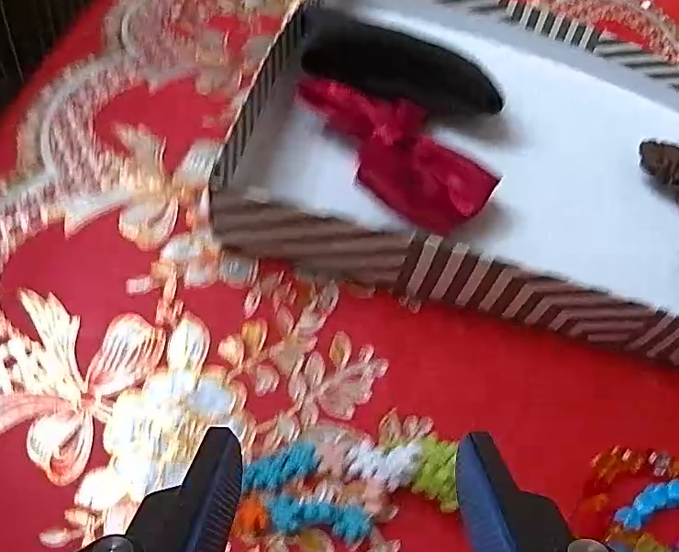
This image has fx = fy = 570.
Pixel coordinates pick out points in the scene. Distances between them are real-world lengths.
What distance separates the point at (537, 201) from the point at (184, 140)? 17.7 cm
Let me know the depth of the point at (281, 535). 17.0 cm
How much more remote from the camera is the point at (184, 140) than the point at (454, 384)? 5.8 cm
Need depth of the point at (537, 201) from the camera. 27.0 cm
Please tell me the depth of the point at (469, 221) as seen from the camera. 25.5 cm
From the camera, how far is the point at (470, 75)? 27.3 cm
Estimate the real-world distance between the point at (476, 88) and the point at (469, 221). 7.4 cm
